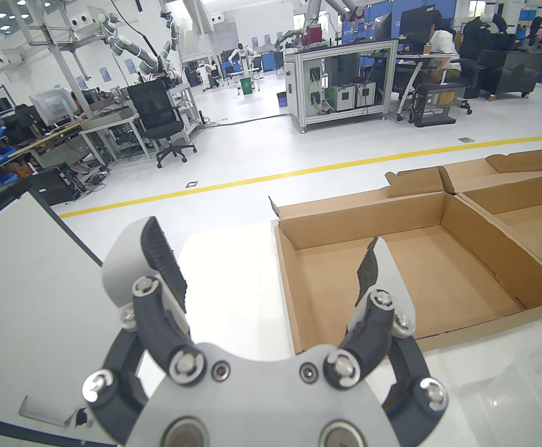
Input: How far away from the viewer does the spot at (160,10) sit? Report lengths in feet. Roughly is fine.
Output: The camera is 11 feet from the spot at (160,10).
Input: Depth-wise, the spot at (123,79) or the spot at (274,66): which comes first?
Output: The spot at (123,79) sits closer.
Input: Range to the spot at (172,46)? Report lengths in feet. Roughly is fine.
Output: Estimated at 12 feet.
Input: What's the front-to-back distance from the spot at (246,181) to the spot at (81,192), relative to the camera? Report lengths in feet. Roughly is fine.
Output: Estimated 2 feet.
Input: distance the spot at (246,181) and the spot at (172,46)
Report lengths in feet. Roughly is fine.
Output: Close to 12 feet.
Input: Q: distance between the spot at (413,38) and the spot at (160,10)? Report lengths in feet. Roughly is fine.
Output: Around 14 feet, point to point.
